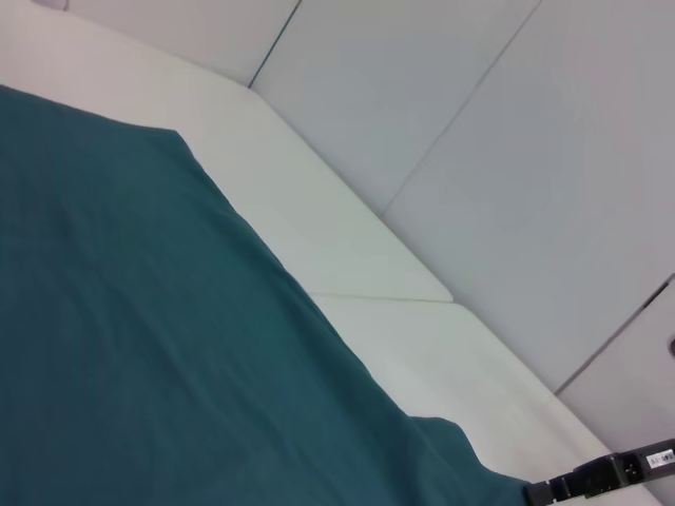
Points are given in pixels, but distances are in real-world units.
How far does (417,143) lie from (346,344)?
19.53 inches

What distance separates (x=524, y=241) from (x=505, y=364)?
179 mm

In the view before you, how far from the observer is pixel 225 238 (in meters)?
0.634

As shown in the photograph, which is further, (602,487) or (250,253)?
(250,253)

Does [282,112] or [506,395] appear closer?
[506,395]

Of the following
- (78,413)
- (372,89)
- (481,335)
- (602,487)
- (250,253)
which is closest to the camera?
(78,413)

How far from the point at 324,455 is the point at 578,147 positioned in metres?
0.612

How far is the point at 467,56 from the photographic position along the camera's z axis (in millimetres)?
973

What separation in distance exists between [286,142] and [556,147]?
42.1 cm

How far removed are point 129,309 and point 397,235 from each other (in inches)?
24.94

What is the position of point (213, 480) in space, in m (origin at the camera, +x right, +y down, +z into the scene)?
(-0.068, 0.130, 0.376)

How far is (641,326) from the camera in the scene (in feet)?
2.665

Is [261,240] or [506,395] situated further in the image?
[506,395]

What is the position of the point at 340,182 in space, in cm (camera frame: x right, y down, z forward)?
(1.6, -12.5, 106.7)

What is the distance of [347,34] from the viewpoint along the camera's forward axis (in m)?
1.098

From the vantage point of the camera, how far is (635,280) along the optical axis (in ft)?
2.691

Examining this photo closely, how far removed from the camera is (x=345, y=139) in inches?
43.30

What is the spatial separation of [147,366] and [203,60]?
0.801 m

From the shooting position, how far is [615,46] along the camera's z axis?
85.4 centimetres

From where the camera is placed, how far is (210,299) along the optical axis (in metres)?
0.530

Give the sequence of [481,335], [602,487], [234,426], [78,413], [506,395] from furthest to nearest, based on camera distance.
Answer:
[481,335] > [506,395] > [602,487] > [234,426] > [78,413]

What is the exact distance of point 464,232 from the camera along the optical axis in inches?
38.02

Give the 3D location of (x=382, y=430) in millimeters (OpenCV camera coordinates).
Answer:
(42, 139, 518)
